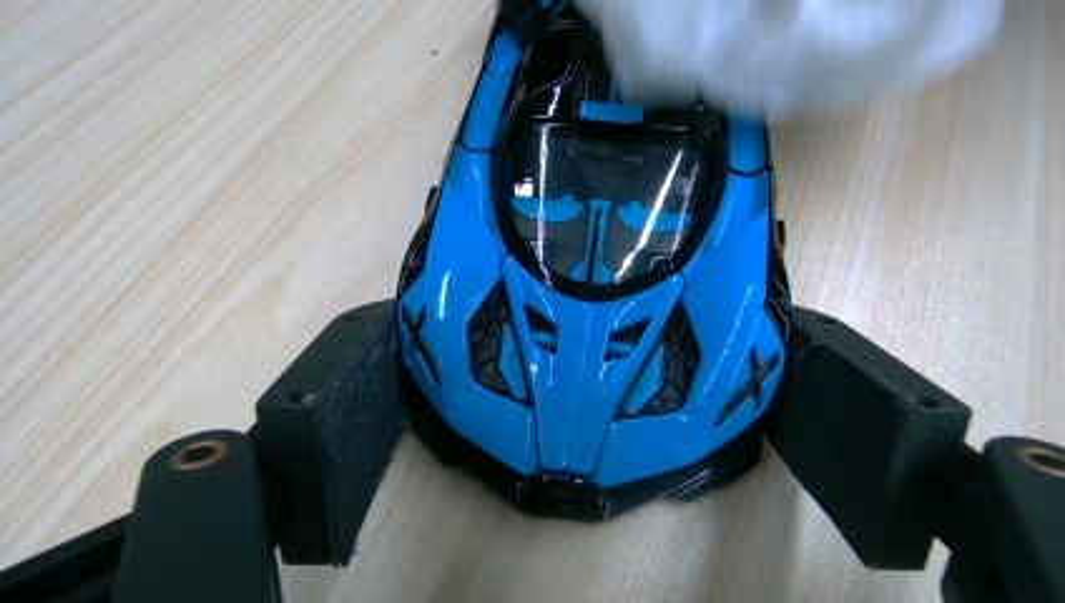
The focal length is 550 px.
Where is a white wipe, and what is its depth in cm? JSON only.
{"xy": [769, 56], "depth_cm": 9.0}
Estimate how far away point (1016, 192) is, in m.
0.128
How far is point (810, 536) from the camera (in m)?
0.095
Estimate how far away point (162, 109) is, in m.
0.157
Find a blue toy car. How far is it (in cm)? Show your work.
Location: (594, 307)
Opposite edges: (525, 509), (674, 112)
Size in pixels = √((674 - 525)² + (509 - 112)²) = 424 px
Real size ≈ 6.9 cm
Distance = focal length × real size / size in pixels = 550 × 6.9 / 424 = 9.0 cm
